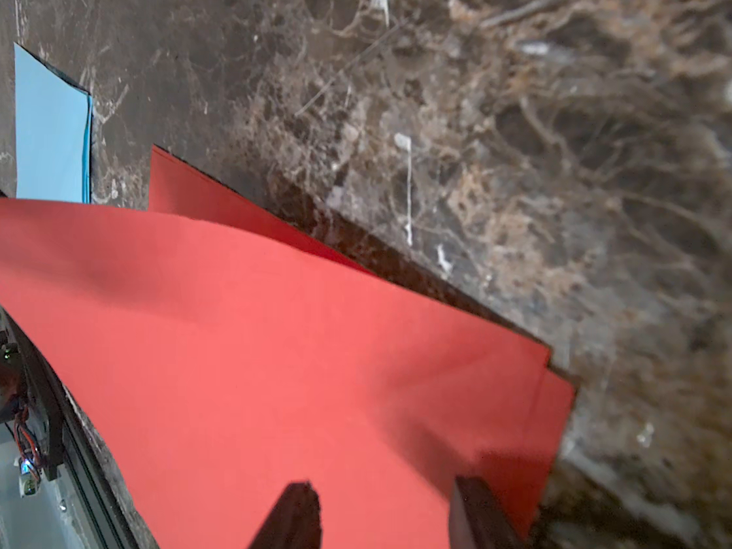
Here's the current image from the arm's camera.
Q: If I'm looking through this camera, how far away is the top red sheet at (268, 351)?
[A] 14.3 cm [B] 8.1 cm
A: A
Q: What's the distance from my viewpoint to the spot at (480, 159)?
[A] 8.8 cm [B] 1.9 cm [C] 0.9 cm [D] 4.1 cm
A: A
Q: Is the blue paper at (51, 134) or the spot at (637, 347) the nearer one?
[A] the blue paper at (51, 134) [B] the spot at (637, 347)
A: B
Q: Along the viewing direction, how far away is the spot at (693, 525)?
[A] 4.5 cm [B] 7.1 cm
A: B
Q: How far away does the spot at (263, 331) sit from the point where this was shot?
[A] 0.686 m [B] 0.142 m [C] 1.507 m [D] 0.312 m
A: B
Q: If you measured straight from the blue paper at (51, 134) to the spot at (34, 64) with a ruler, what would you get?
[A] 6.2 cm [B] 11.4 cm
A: A
